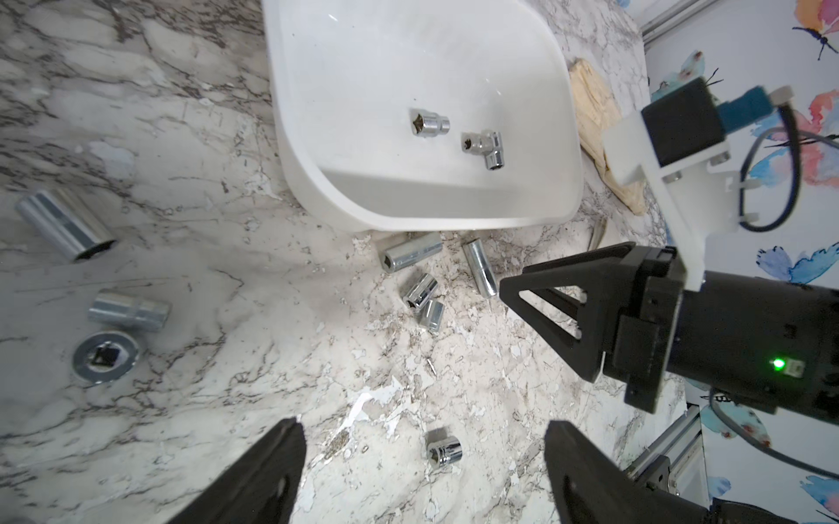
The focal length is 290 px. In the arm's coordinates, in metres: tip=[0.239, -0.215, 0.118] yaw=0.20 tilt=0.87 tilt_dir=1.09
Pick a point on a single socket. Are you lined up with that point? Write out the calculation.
Single socket: pixel (429, 123)
Going straight down, the gripper lands at: (318, 380)
Offset right in the image: about 0.070 m
Offset up in the image: about 0.179 m
Image right, in the arm's axes = (cos(yaw), sin(yaw)) = (cos(0.20), sin(0.20)) = (0.980, 0.199)
Image up, in the arm's axes = (-sin(yaw), cos(yaw)) = (-0.199, 0.980)
Move = offset right * image right + offset up * image up = 0.070 * (0.980, 0.199) + 0.179 * (-0.199, 0.980) = (0.033, 0.189) m
Target = tip + move = (0.239, -0.215) + (0.033, 0.189) = (0.272, -0.026) m
Length of the move = sqrt(0.033^2 + 0.189^2) = 0.192 m
Lined up (within 0.02 m)? 0.192 >= 0.02, so no
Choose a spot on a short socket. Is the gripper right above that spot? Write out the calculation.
Short socket: pixel (445, 453)
Going straight down, the gripper lands at: (318, 380)
Offset right in the image: about 0.089 m
Offset up in the image: about -0.054 m
Image right, in the arm's axes = (cos(yaw), sin(yaw)) = (cos(0.20), sin(0.20)) = (0.980, 0.199)
Image up, in the arm's axes = (-sin(yaw), cos(yaw)) = (-0.199, 0.980)
Move = offset right * image right + offset up * image up = 0.089 * (0.980, 0.199) + (-0.054) * (-0.199, 0.980) = (0.098, -0.035) m
Target = tip + move = (0.239, -0.215) + (0.098, -0.035) = (0.337, -0.250) m
Length of the move = sqrt(0.098^2 + (-0.035)^2) = 0.104 m
Lined up (within 0.02 m)? 0.104 >= 0.02, so no
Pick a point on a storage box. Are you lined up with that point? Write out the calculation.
Storage box: pixel (362, 67)
Going straight down, the gripper lands at: (318, 380)
Offset right in the image: about 0.016 m
Offset up in the image: about 0.204 m
Image right, in the arm's axes = (cos(yaw), sin(yaw)) = (cos(0.20), sin(0.20)) = (0.980, 0.199)
Image up, in the arm's axes = (-sin(yaw), cos(yaw)) = (-0.199, 0.980)
Move = offset right * image right + offset up * image up = 0.016 * (0.980, 0.199) + 0.204 * (-0.199, 0.980) = (-0.025, 0.203) m
Target = tip + move = (0.239, -0.215) + (-0.025, 0.203) = (0.214, -0.012) m
Length of the move = sqrt((-0.025)^2 + 0.203^2) = 0.205 m
Lined up (within 0.02 m)? 0.205 >= 0.02, so no
